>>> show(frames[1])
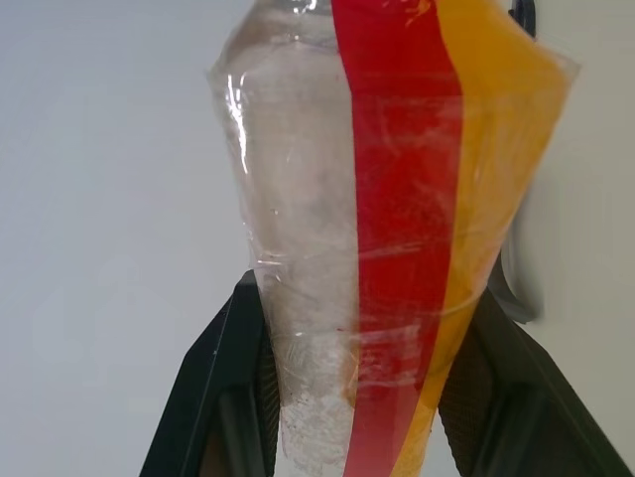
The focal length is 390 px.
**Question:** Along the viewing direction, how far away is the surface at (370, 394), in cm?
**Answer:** 6.8 centimetres

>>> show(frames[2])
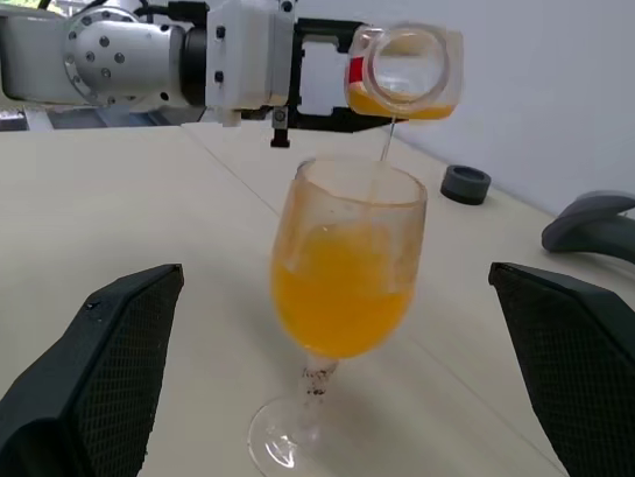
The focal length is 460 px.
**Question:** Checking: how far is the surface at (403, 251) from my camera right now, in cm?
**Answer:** 20.4 centimetres

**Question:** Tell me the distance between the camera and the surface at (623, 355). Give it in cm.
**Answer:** 6.7 centimetres

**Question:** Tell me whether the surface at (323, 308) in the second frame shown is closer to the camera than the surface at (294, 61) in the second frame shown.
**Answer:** yep

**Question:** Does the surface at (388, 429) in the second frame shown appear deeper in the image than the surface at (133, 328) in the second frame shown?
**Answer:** yep

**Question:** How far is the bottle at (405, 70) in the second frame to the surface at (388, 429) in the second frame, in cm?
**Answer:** 21.5 centimetres

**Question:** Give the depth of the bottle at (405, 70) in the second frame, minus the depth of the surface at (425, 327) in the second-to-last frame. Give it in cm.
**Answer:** 15.7 centimetres

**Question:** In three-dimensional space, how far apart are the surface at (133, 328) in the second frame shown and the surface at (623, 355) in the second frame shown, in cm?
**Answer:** 7.3 centimetres

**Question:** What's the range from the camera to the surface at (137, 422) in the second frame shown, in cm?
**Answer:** 7.4 centimetres

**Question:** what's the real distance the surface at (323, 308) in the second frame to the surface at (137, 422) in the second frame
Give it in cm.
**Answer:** 13.2 centimetres

